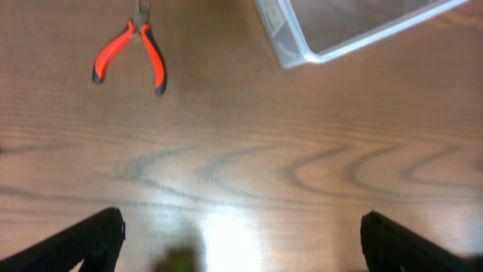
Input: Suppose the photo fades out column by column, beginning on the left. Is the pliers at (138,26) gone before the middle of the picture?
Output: yes
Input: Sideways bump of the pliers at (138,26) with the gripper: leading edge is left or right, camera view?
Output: left
